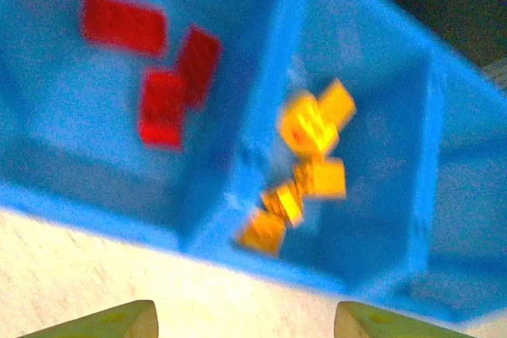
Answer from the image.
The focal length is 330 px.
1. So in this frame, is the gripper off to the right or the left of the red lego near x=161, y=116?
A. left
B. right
B
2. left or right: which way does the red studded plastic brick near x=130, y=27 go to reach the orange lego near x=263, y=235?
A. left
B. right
B
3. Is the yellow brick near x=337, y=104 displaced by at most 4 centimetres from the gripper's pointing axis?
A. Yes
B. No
B
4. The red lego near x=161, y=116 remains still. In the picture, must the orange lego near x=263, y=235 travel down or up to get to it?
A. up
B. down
A
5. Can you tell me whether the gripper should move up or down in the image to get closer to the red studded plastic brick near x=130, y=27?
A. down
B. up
B
